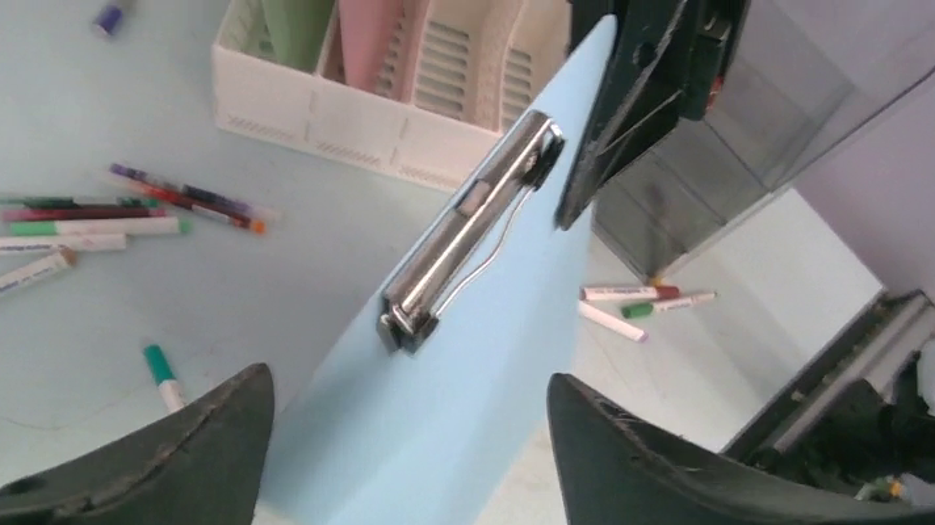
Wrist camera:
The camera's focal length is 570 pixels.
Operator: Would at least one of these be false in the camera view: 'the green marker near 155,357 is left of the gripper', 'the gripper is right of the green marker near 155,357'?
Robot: No.
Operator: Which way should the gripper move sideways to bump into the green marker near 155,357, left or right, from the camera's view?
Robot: Left.
